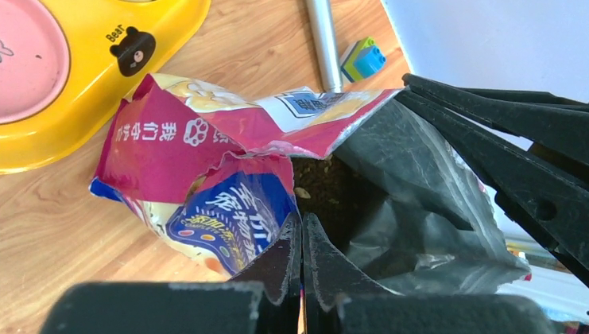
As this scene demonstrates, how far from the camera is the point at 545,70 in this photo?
56.3 centimetres

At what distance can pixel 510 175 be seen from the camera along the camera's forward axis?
5.15 inches

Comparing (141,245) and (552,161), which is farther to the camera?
(141,245)

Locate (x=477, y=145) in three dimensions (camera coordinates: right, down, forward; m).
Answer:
(0.076, -0.009, 0.139)

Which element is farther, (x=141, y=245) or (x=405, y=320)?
(x=141, y=245)

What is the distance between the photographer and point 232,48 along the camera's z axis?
462 mm

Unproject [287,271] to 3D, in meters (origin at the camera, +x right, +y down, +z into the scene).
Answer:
(-0.002, 0.025, 0.083)

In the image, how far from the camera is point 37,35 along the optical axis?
33.2 cm

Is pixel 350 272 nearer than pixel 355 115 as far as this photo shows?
Yes

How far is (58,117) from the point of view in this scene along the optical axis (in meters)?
0.32

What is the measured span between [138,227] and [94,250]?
4.9cm

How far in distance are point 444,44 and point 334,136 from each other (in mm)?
637

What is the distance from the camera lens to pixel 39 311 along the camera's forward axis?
0.34m

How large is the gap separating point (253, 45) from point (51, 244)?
1.102ft

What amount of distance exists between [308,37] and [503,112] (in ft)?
1.44

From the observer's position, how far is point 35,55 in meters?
0.33

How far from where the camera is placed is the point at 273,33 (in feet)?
1.63
